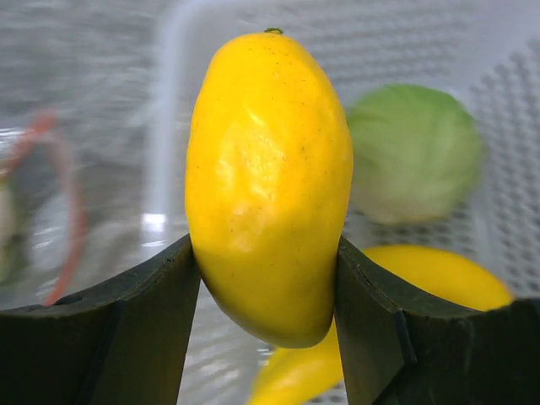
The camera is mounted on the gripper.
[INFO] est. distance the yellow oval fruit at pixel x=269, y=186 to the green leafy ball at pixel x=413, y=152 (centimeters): 14.2
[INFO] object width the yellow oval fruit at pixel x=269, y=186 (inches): 2.3
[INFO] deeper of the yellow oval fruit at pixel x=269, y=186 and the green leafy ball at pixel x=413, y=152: green leafy ball
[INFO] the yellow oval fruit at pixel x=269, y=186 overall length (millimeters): 109
